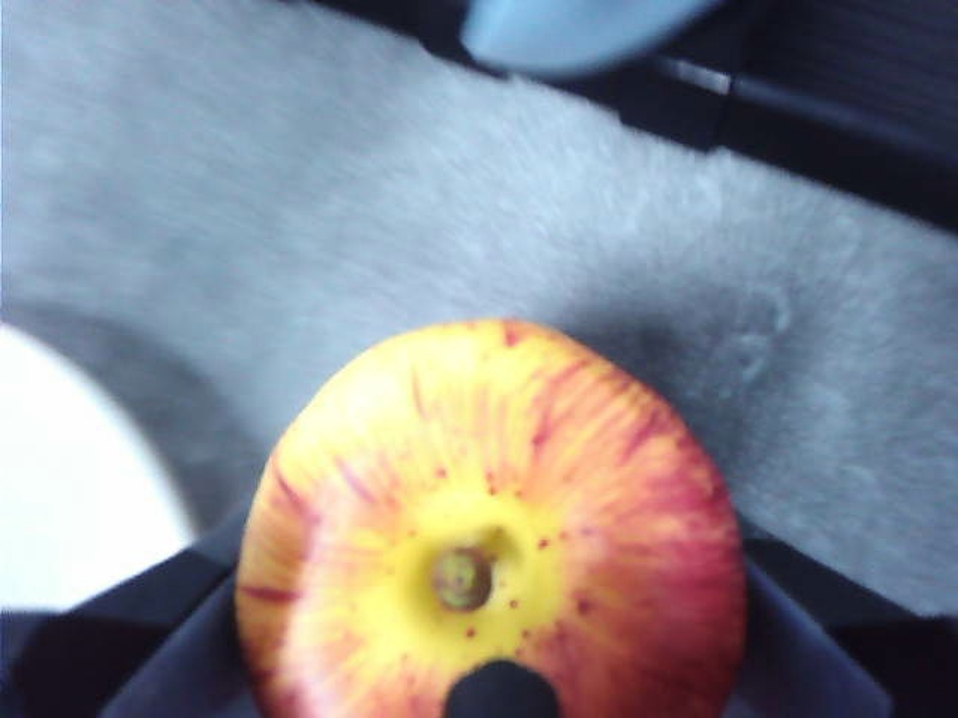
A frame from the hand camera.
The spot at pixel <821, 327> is 0.00 meters above the tabletop.
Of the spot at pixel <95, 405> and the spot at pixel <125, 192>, the spot at pixel <125, 192> is lower.
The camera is 0.16 meters above the tabletop.
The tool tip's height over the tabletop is 0.03 meters.
